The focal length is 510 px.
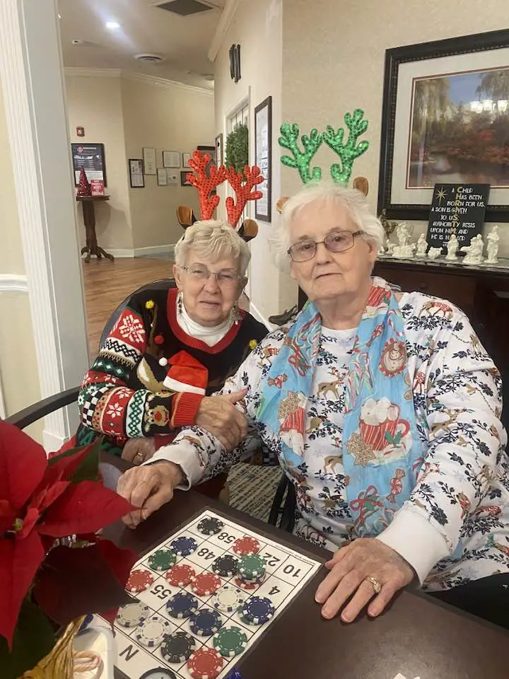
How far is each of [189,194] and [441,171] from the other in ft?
26.4

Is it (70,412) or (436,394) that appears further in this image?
(70,412)

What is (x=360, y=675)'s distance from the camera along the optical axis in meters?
0.63

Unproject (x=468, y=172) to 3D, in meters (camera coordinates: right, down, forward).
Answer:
(1.21, -0.95, 2.87)

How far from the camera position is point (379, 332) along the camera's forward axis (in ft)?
4.00

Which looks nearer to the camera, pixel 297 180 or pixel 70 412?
pixel 70 412

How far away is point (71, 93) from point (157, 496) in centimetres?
921

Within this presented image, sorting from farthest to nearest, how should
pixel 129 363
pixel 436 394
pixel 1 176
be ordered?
pixel 1 176, pixel 129 363, pixel 436 394

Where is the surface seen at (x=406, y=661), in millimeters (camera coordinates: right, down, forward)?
(193, 410, 643)

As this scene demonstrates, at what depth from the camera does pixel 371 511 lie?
45.1 inches

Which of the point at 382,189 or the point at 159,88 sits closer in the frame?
the point at 382,189

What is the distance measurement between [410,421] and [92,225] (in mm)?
8348

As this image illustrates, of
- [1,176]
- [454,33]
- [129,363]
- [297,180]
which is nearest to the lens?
[129,363]

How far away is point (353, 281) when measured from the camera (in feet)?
4.16

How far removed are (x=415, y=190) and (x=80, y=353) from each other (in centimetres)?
215

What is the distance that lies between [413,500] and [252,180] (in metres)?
1.18

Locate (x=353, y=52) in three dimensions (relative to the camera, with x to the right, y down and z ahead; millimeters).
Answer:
(603, -1752, 3088)

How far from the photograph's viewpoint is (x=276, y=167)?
3.77 meters

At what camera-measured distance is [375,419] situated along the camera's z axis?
114cm

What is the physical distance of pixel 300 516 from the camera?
1.31 meters

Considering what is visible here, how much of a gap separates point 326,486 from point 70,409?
1547 millimetres

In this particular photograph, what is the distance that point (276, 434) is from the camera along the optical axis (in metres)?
1.24

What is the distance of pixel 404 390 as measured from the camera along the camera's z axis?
3.76 ft
